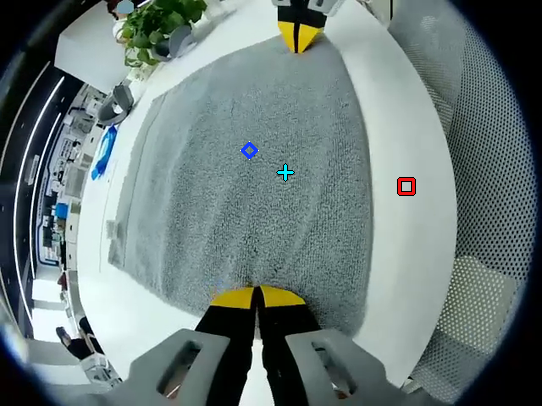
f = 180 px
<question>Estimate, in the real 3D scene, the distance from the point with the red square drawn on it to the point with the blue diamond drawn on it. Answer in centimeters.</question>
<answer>about 12.6cm</answer>
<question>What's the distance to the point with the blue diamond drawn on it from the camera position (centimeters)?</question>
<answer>about 14.4cm</answer>
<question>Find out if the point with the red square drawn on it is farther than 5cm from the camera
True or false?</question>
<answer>true</answer>
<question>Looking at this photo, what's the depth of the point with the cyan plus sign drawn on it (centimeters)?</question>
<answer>about 12.7cm</answer>
